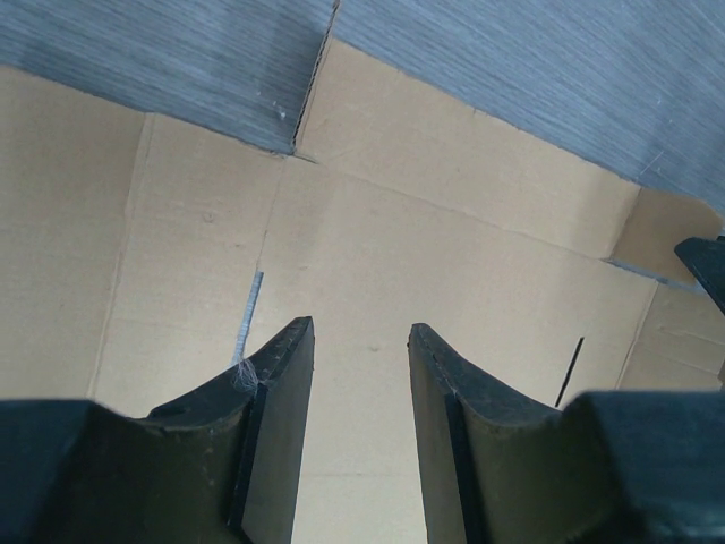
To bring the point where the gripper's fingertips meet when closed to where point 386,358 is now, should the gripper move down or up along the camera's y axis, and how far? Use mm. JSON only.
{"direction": "down", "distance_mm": 35}

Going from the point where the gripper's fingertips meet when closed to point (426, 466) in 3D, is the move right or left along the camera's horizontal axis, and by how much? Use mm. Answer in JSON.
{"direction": "right", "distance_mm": 17}

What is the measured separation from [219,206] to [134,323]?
69 mm

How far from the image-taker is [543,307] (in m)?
0.317

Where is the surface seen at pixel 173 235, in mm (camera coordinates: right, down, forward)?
(-89, -18, 207)

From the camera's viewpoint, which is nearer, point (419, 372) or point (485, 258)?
point (419, 372)

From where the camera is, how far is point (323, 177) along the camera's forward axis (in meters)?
0.229

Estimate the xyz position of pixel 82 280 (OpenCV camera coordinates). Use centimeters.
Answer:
(-12.6, 0.3, 19.7)

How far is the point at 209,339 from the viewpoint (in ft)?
0.744

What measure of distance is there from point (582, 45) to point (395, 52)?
0.430 ft

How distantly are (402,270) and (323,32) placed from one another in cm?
13.2

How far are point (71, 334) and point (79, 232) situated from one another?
1.87 inches

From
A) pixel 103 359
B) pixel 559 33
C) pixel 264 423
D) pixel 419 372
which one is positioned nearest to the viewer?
pixel 264 423

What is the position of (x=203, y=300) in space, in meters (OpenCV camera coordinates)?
(-0.080, 0.013, 0.221)

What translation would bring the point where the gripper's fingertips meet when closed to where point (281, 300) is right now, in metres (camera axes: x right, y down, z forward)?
(-0.041, -0.003, 0.088)

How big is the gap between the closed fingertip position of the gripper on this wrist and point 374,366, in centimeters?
12.9

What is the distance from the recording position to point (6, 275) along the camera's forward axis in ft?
0.608

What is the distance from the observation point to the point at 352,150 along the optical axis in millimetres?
232

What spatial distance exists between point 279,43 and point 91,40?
0.077m

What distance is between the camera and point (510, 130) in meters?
0.267

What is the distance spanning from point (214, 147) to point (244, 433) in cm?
16.9

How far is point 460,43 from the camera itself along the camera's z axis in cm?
24.0

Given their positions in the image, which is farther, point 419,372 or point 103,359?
point 103,359

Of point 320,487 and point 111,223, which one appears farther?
point 320,487

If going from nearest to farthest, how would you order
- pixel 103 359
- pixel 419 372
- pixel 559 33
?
pixel 419 372
pixel 103 359
pixel 559 33

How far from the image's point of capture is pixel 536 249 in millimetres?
301

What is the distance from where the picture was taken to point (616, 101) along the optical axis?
29.6 cm
